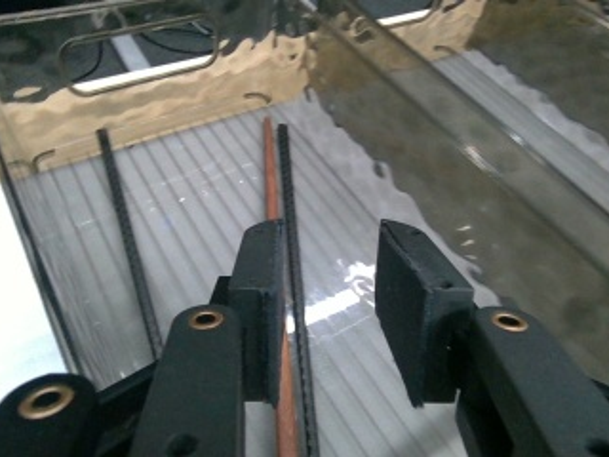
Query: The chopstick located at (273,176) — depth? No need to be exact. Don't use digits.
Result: twenty-four centimetres
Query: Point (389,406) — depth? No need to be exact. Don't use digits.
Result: eighteen centimetres
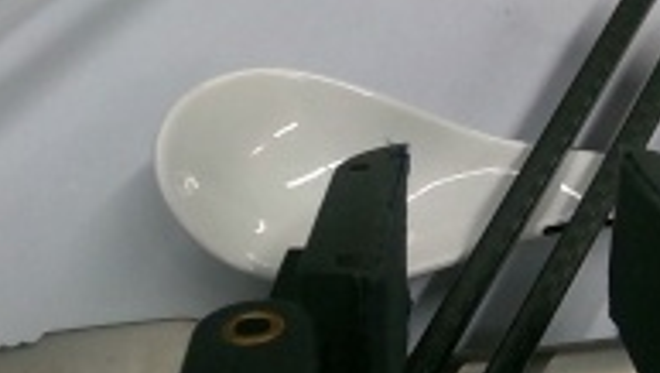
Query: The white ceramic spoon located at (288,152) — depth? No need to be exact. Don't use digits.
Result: fourteen centimetres
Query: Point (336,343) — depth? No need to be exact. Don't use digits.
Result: eight centimetres
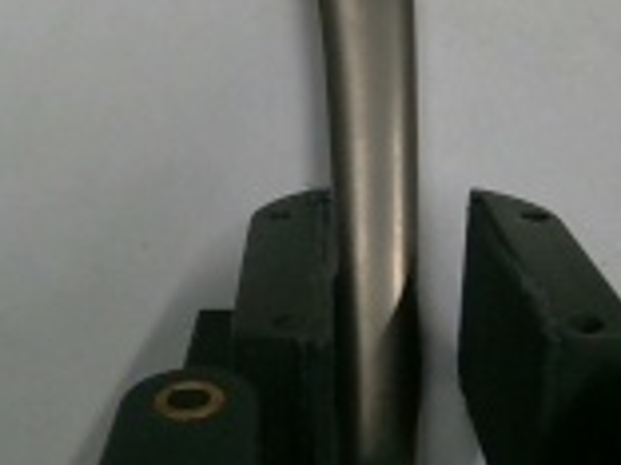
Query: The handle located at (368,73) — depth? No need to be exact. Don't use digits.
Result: twelve centimetres
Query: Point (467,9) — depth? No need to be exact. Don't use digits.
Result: thirteen centimetres
